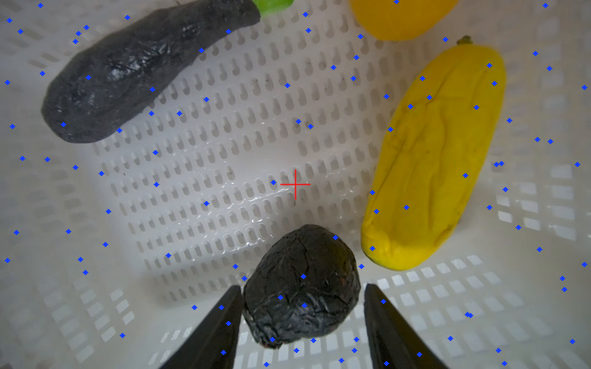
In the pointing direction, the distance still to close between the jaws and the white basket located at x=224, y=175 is 8.0 cm.
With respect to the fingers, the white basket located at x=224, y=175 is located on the left.
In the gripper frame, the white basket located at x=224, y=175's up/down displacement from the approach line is 2.0 cm up.
